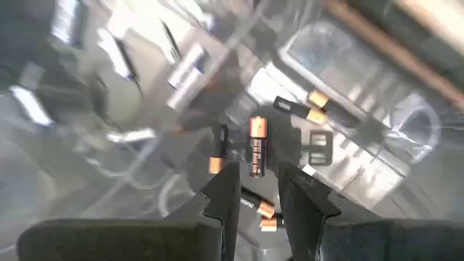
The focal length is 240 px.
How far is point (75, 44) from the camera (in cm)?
22.3
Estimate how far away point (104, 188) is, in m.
0.229
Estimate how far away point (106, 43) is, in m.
0.216
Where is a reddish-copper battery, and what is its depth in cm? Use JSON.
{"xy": [258, 122], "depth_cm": 19.0}
